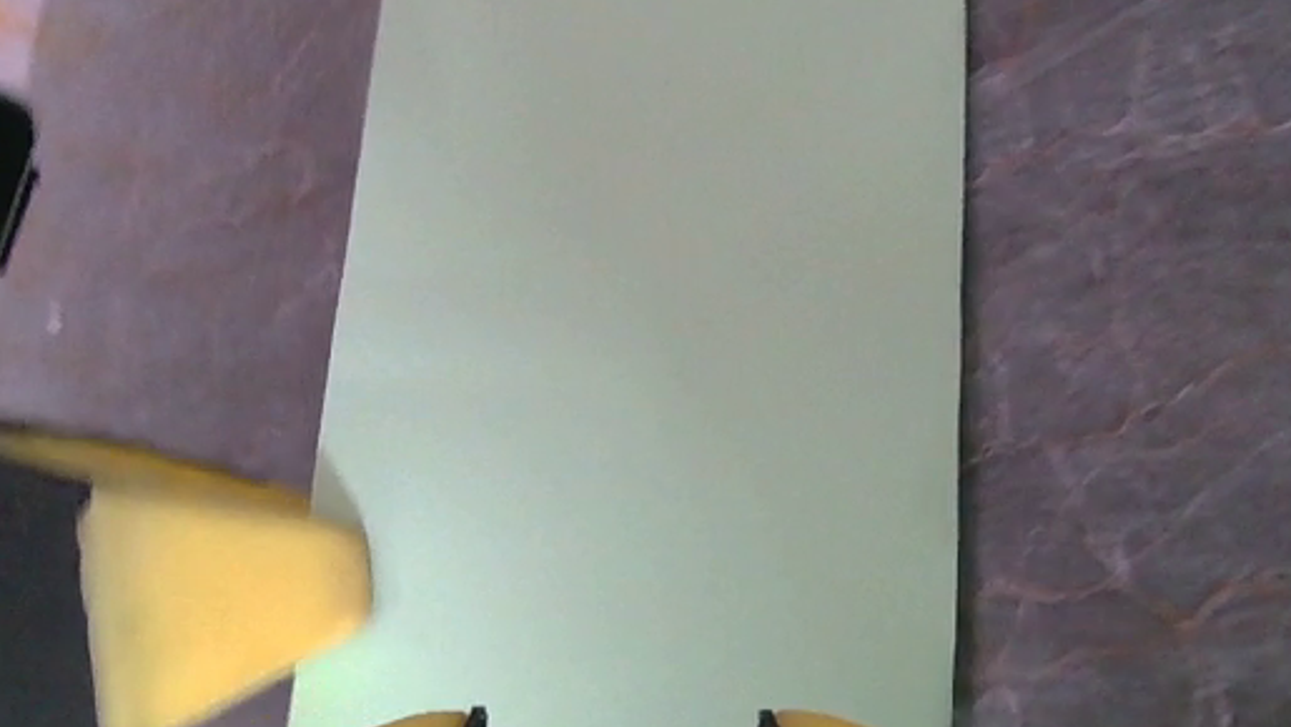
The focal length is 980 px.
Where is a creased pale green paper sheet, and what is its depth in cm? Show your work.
Position in the image: (642, 417)
Edges: (327, 410), (956, 421)
Size in pixels = √((956 - 327)² + (421 - 410)²) = 629 px
Actual size ≈ 10.0 cm
Depth = focal length · actual size / size in pixels = 980 · 10.0 / 629 = 15.6 cm
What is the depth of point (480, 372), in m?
0.159
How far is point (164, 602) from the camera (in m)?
0.131
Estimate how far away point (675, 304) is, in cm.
15.4
